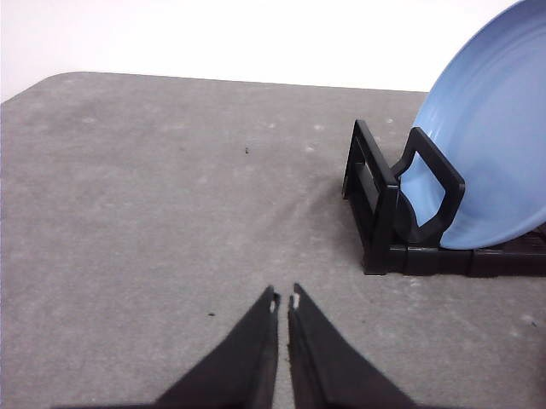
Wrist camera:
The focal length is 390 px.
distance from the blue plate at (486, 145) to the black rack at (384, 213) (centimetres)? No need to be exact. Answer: 13 centimetres
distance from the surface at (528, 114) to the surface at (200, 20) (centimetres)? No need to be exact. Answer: 53 centimetres
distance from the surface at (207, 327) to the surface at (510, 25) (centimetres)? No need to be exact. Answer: 33 centimetres
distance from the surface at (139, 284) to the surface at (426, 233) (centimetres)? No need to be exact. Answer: 21 centimetres
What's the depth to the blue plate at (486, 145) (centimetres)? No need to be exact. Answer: 33 centimetres
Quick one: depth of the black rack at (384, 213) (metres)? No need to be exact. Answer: 0.27 metres
